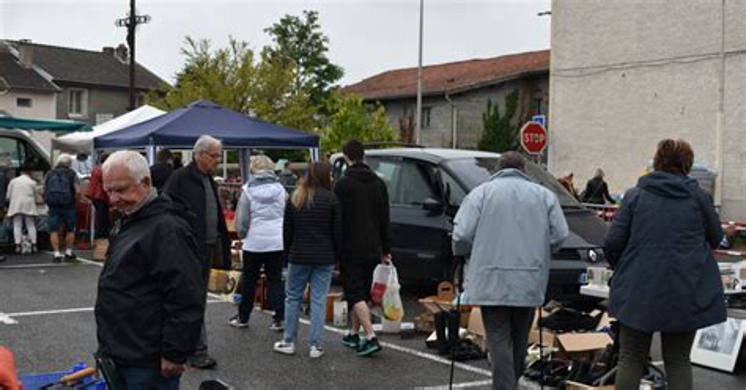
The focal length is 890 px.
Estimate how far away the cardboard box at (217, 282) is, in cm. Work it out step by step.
Edge pixels: (217, 269), (217, 293)
Real span ≈ 29.5 cm
Apparent span = 293 - 269 = 24 px
Depth = focal length · real span / apparent span = 890 · 29.5 / 24 = 1094.0 cm
